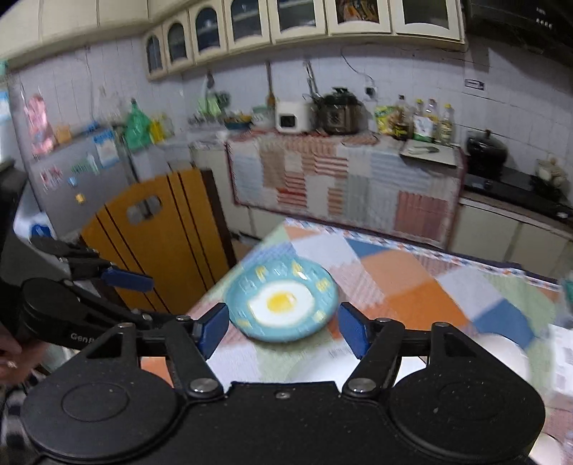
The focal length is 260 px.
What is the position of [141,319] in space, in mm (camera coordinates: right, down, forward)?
(-96, 49, 161)

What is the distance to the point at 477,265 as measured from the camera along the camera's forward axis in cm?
48.4

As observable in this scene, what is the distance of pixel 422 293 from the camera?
454mm

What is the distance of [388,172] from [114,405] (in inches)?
51.57

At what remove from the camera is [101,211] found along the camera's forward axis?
484 mm

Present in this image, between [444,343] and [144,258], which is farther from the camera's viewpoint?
[144,258]

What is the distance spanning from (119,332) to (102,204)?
127.2 cm

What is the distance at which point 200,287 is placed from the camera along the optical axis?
724mm

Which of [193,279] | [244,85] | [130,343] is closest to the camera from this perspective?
[130,343]

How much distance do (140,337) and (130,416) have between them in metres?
0.043

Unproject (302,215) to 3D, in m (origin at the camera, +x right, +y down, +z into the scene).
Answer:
(0.122, -0.198, 1.590)

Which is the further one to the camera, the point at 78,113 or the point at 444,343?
the point at 78,113

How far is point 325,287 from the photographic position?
1.563ft

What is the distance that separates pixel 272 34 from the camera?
116.7cm

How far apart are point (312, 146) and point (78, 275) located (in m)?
1.306

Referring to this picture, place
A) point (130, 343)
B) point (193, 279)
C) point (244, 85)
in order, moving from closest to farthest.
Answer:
point (130, 343)
point (193, 279)
point (244, 85)

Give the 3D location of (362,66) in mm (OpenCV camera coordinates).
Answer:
(476, -1083, 1269)

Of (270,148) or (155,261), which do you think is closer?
(155,261)

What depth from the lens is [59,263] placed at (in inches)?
6.05

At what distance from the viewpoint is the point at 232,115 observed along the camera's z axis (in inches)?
72.13

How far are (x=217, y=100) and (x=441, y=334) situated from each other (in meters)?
2.171

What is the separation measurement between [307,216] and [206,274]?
955 mm

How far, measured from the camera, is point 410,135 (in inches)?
50.52
